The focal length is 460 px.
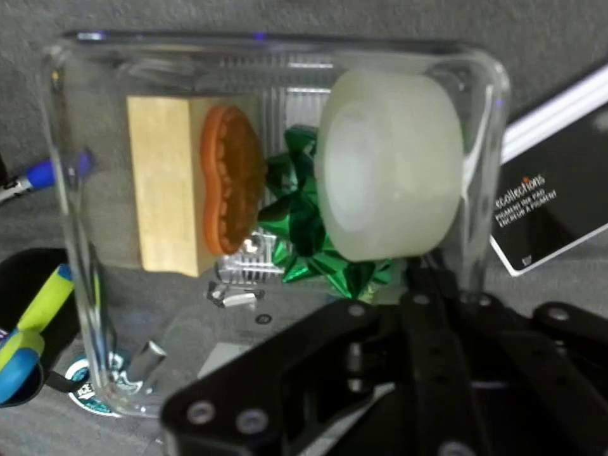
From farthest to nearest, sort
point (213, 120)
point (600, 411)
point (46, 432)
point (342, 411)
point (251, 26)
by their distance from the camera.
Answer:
point (46, 432) > point (251, 26) > point (213, 120) > point (342, 411) > point (600, 411)

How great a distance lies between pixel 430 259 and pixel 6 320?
311 mm

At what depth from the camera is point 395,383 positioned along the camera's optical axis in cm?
12.2

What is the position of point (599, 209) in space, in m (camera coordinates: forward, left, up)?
(0.361, -0.242, 0.015)

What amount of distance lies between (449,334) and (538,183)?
0.988 ft

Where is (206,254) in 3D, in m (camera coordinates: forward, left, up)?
(0.143, 0.029, -0.008)

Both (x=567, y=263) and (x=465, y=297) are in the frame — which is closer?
(x=465, y=297)

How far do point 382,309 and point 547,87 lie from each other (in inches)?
11.17

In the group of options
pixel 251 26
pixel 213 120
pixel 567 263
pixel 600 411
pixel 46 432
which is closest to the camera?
pixel 600 411

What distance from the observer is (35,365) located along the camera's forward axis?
0.806 feet

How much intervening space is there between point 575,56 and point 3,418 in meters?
0.64

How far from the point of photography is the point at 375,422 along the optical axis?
0.09 metres

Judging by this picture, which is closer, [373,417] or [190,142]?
[373,417]

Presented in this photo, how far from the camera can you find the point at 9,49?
0.34 m

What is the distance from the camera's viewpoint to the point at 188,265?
13.9cm

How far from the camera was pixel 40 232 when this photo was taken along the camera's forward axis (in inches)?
16.09

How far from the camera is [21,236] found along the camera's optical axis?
411mm

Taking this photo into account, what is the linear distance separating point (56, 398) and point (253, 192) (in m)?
0.46

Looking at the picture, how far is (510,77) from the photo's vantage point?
32.6 cm

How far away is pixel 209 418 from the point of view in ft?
0.28

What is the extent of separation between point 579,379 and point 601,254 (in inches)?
14.70

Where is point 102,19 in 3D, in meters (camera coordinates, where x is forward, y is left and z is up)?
(0.324, 0.133, 0.139)

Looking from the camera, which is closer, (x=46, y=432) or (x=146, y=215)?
(x=146, y=215)
